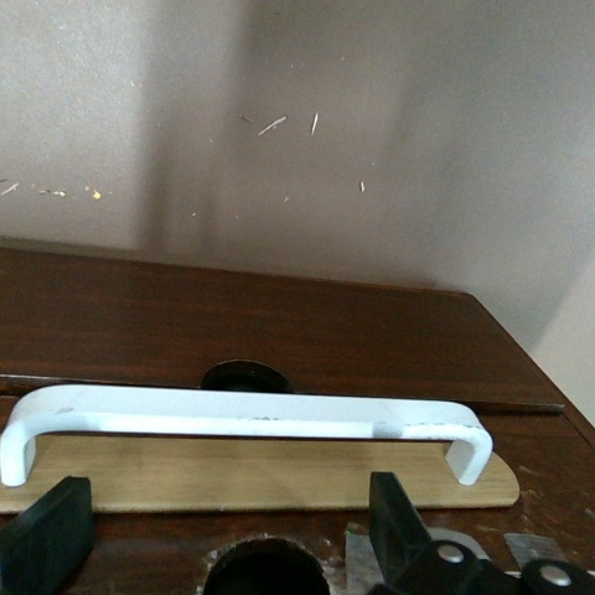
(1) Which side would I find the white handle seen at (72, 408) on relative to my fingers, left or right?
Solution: It's left for the white handle seen at (72, 408).
